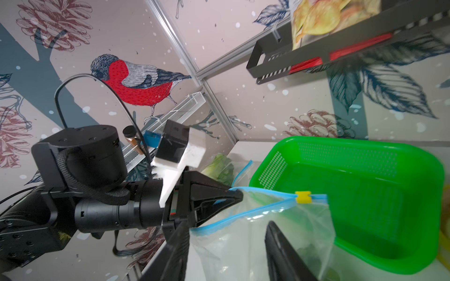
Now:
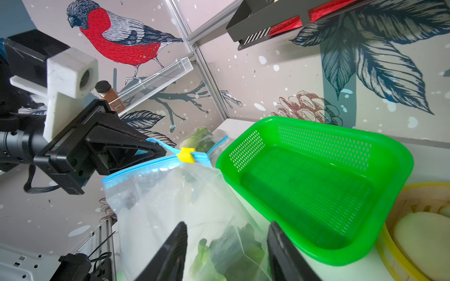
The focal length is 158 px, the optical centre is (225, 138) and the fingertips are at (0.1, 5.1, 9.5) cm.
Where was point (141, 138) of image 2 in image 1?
[225, 188]
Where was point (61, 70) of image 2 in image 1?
[195, 149]
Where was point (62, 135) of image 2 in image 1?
[171, 199]
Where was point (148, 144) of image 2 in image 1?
[231, 193]
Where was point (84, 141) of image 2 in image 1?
[190, 201]
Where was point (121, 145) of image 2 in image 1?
[214, 198]
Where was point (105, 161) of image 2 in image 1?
[196, 214]
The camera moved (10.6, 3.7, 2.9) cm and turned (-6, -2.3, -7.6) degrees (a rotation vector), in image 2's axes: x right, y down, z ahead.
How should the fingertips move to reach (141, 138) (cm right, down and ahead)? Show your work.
In image 1: (225, 188)
Lens distortion: small
Without the rotation = (225, 188) rotated by (6, 2.3, 7.6) degrees = (226, 170)
Parallax in x = 226 - 141 = 85 px
Pixels from centre = 226 - 225 = 1 px
Depth = (focal length * move right - pixels from centre * move ahead) / parallax = (158 * 10.6 - 1 * 2.9) / 85 = (1674.8 - 2.9) / 85 = 1671.9 / 85 = 19.7 cm
Right of the camera = (x - centre x) * depth / focal length = (141 - 225) * 19.7 / 158 = -10.5 cm
Down from the camera = (y - centre y) * depth / focal length = (138 - 138) * 19.7 / 158 = 0.0 cm
Offset = (right, down, depth) - fingertips = (-10.5, 0.0, 19.7) - (0.1, 5.1, 9.5) = (-10.6, -5.1, 10.2) cm
Would the fingertips close on that exact spot? no
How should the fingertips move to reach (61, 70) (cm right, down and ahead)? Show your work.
In image 1: (195, 149)
Lens distortion: small
Without the rotation = (195, 149) rotated by (6, 2.3, 7.6) degrees = (201, 129)
Parallax in x = 201 - 61 = 140 px
Pixels from centre = 201 - 225 = -24 px
Depth = (focal length * move right - pixels from centre * move ahead) / parallax = (158 * 10.6 - (-24) * 2.9) / 140 = (1674.8 - (-69.6)) / 140 = 1744.4 / 140 = 12.5 cm
Right of the camera: about -13.0 cm
Down from the camera: about -5.0 cm
Offset = (right, down, depth) - fingertips = (-13.0, -5.0, 12.5) - (0.1, 5.1, 9.5) = (-13.1, -10.1, 3.0) cm
Would the fingertips close on that exact spot? no
